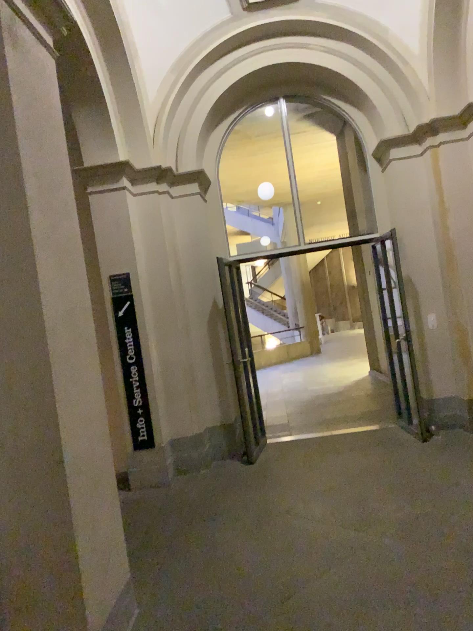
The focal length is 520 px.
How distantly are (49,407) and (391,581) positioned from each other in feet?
6.51

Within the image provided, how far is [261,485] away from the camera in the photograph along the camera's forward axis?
4.55 meters

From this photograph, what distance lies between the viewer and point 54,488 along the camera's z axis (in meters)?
2.01

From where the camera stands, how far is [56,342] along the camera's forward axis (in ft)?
6.80

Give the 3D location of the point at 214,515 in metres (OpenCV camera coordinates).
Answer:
(-0.16, 1.58, 4.00)

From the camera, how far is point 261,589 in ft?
9.27

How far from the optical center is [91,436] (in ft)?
7.55

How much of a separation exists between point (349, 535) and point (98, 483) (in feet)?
6.02

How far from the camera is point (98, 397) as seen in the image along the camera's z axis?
2.50m

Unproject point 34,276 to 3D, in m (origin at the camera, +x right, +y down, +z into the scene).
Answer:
(-0.78, -0.13, 2.03)

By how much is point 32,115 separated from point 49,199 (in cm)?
36

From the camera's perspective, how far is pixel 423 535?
3211mm

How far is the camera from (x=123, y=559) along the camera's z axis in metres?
2.46

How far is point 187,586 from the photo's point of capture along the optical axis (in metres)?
2.96

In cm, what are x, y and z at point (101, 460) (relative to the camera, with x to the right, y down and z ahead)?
(-59, 67, 230)

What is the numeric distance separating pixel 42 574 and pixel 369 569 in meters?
1.76
